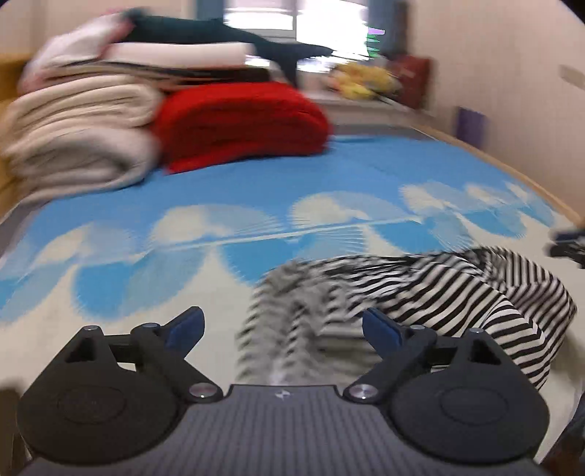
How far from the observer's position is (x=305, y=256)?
18.41 inches

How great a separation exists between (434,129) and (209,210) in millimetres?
1660

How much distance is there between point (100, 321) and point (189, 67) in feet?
2.549

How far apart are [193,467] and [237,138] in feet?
2.835

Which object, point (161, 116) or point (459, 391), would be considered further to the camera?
point (161, 116)

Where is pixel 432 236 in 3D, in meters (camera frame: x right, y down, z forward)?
(0.311, -0.019, 0.520)

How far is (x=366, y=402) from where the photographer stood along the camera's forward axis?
2.19 inches

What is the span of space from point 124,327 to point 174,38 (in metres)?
0.940

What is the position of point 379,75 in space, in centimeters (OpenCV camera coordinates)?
(57.0, -103.4, 135.5)

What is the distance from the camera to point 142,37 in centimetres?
64.8

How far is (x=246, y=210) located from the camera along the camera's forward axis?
58.7 centimetres

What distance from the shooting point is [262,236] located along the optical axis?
20.17 inches

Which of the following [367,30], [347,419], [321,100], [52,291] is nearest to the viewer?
[347,419]

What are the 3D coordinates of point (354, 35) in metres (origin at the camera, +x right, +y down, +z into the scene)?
(0.590, -1.806, 1.780)

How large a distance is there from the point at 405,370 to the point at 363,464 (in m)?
0.037

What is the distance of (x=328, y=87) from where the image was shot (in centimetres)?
188.1

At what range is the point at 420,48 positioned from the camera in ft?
4.357

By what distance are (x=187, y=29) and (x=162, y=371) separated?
108.2 centimetres

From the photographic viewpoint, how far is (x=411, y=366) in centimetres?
7.0

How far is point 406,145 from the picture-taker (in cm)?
110.8

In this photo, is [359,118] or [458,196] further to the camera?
[359,118]

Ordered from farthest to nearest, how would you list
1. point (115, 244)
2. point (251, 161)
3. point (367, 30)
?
point (367, 30) → point (251, 161) → point (115, 244)

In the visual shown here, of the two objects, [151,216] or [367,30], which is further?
[367,30]
